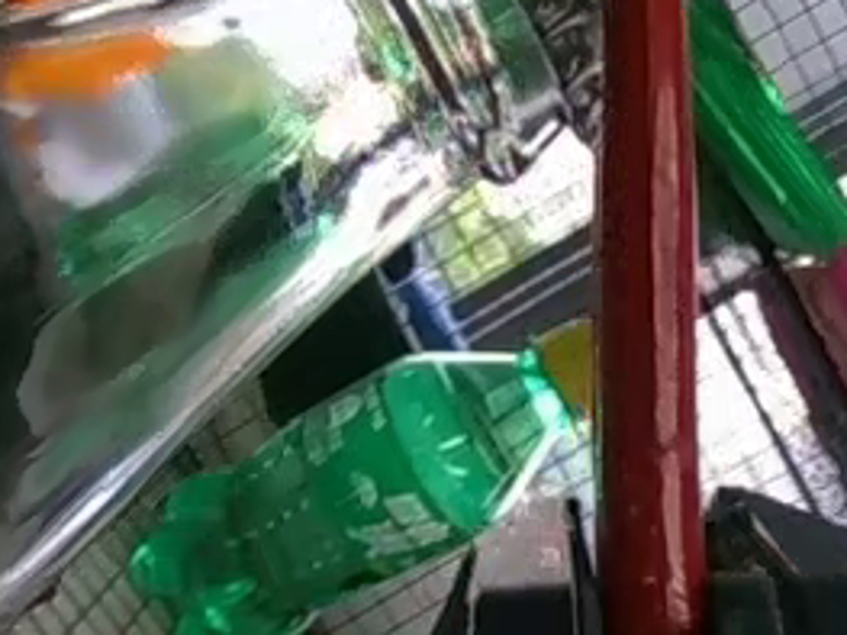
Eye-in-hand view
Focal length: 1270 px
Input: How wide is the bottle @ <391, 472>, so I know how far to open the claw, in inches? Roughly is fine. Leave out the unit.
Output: 2
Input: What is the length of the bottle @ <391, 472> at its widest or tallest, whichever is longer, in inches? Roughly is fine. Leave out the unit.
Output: 6
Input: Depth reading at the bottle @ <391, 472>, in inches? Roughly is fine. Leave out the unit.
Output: 15
